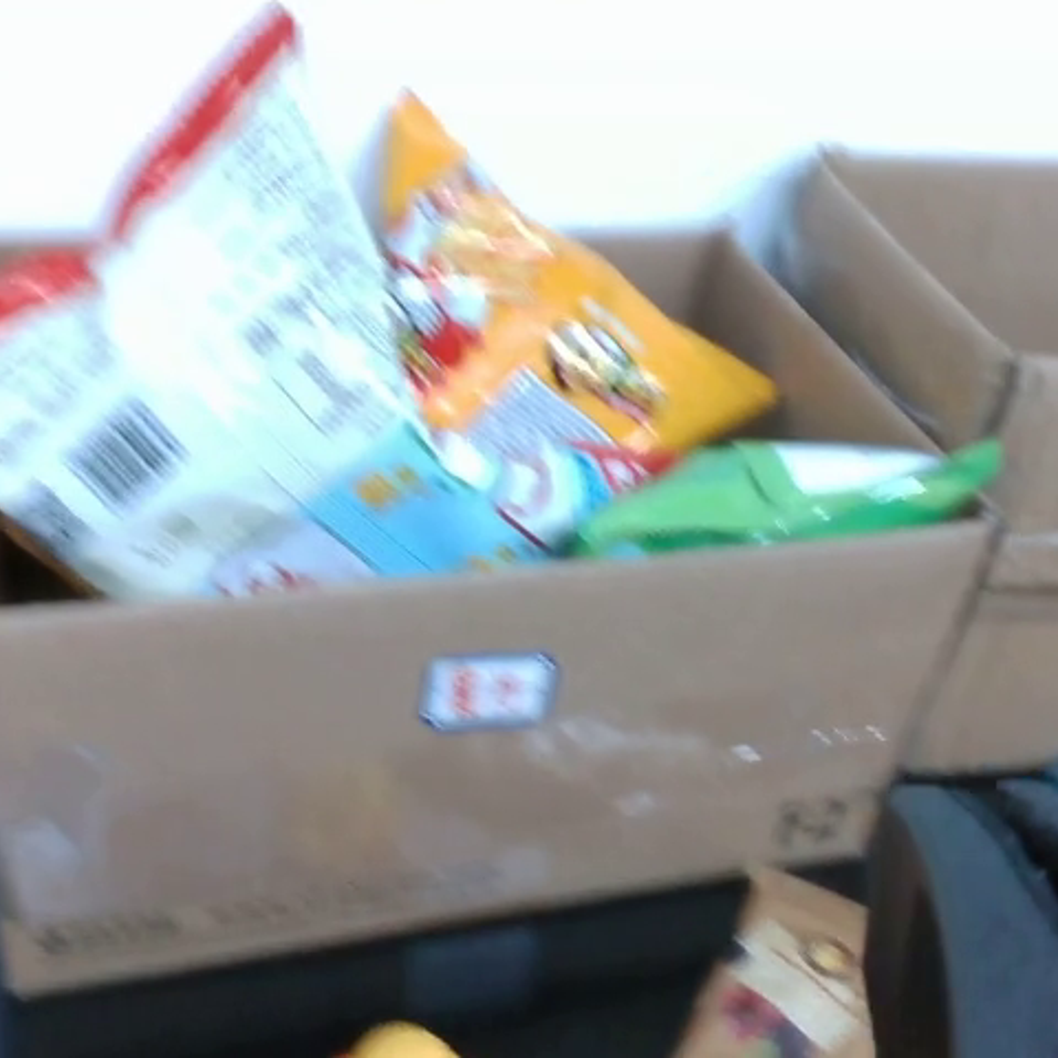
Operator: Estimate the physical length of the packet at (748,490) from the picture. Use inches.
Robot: Roughly 4.7 inches at its longest.
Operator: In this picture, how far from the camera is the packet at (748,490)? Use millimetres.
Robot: Roughly 384 millimetres from the viewpoint.
